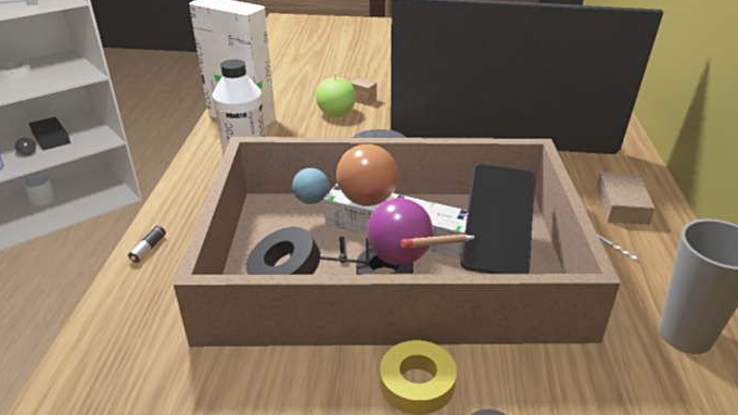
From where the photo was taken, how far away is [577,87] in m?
0.797

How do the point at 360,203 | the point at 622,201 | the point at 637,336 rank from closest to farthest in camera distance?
the point at 637,336 → the point at 360,203 → the point at 622,201

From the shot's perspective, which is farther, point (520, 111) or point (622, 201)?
point (520, 111)

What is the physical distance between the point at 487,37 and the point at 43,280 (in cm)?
163.4

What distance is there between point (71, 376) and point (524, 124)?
2.013 feet

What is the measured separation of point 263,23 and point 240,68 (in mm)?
114

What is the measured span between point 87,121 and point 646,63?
1985mm

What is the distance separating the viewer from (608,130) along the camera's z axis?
2.730 ft

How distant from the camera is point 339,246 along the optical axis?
68.4 centimetres

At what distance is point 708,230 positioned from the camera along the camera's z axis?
0.540 meters

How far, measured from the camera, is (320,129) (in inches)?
36.10

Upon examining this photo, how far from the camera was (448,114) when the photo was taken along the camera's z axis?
2.782 feet

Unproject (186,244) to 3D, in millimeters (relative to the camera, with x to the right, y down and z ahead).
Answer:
(-200, 41, 692)

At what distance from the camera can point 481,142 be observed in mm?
729

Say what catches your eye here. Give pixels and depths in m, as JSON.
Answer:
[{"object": "ball", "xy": [398, 228], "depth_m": 0.585}, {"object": "laptop", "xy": [518, 70], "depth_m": 0.792}, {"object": "pen", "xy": [435, 240], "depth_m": 0.587}]

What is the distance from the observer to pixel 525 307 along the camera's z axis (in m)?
0.539

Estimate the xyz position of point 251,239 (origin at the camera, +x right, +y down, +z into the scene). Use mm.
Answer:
(-130, 36, 694)
